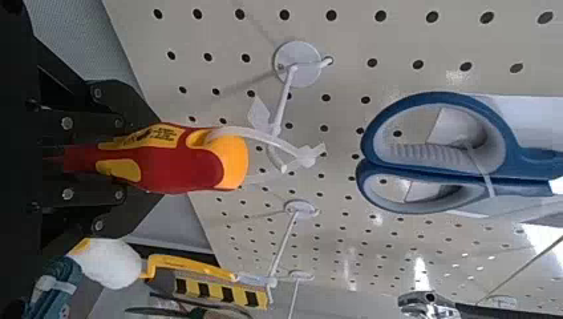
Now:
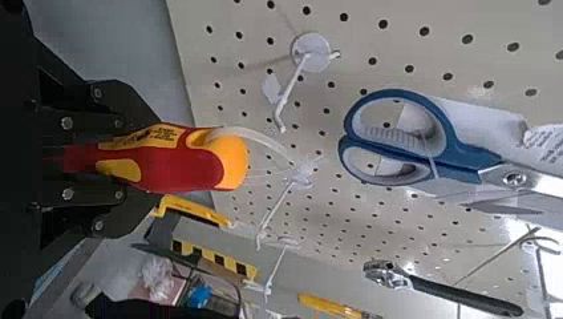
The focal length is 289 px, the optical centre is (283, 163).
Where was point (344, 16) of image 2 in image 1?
[332, 14]
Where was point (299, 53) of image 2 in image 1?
[283, 67]
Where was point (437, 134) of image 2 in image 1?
[490, 142]
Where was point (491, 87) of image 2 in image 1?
[521, 70]
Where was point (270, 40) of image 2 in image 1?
[245, 57]
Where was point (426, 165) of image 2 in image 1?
[479, 184]
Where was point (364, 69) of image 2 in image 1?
[363, 74]
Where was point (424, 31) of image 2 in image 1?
[431, 16]
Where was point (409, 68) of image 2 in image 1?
[418, 64]
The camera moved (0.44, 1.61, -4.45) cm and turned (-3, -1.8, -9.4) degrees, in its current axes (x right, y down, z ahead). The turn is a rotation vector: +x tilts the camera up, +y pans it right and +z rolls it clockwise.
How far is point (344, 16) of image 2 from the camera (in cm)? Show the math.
Same point in image 1: (332, 14)
Lens distortion: small
With the camera's turn undone = (332, 14) rotated by (3, 1.8, 9.4) degrees = (369, 4)
Shift in x = 369 − 344 = 25 px
Pixels from centre = 369 − 283 = 86 px
Depth = (focal length × move right − pixels from centre × move ahead) ÷ shift = (289 × 0.44 − 86 × (-4.45)) ÷ 25 = (127.16 − (-382.7)) ÷ 25 = 509.86 ÷ 25 = 20.4 cm
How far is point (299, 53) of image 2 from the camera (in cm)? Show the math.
Same point in image 1: (283, 67)
Lens distortion: small
With the camera's turn undone = (283, 67) rotated by (3, 1.8, 9.4) degrees = (309, 52)
Shift in x = 309 − 299 = 10 px
Pixels from centre = 309 − 283 = 26 px
Depth = (focal length × move right − pixels from centre × move ahead) ÷ shift = (289 × 0.44 − 26 × (-4.45)) ÷ 10 = (127.16 − (-115.7)) ÷ 10 = 242.86 ÷ 10 = 24.3 cm
